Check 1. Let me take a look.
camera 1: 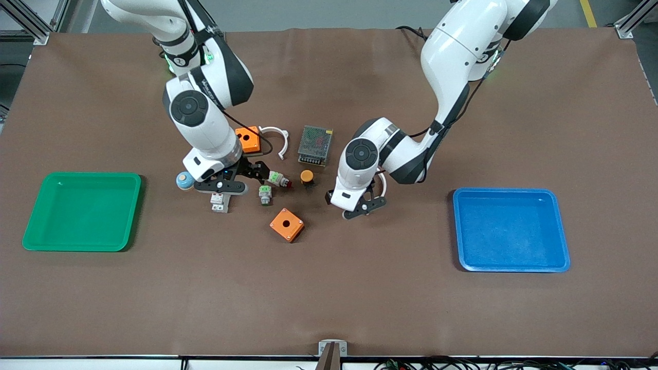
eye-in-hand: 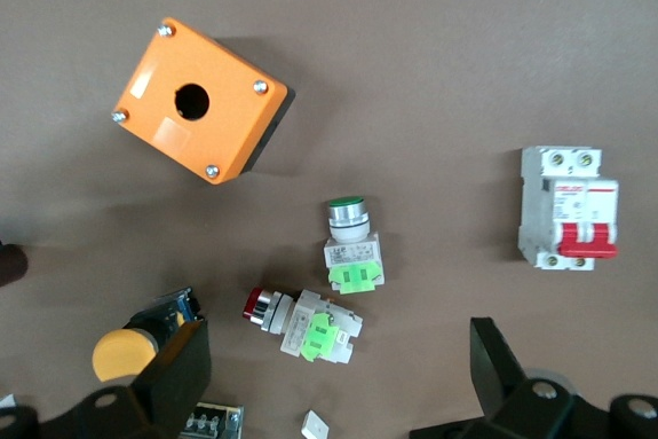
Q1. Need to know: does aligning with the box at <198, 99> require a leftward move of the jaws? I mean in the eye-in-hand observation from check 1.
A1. Yes

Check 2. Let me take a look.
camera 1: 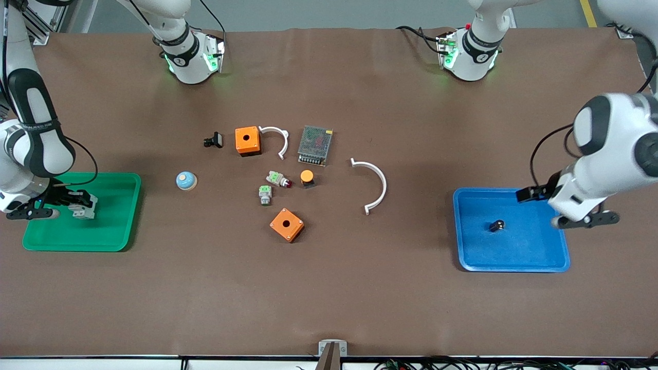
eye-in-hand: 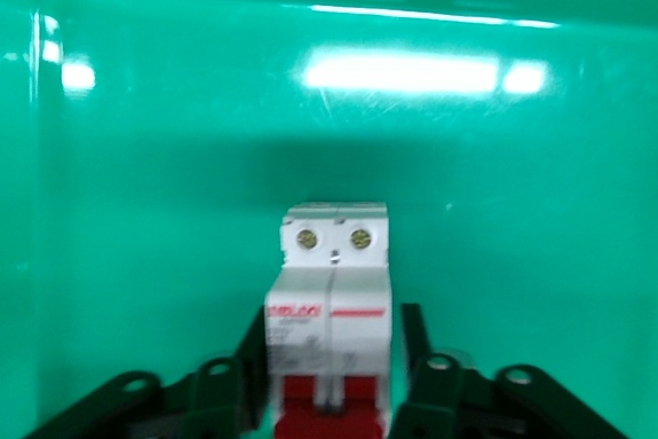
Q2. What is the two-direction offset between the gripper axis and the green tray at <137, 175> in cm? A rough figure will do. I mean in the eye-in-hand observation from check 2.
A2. Depth aside, aligning with the green tray at <137, 175> needs a move of 9 cm left and 5 cm up.

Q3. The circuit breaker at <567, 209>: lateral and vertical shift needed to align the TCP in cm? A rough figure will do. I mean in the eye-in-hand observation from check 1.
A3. The in-plane displacement between the gripper axis and the circuit breaker at <567, 209> amounts to 13 cm right and 2 cm up.

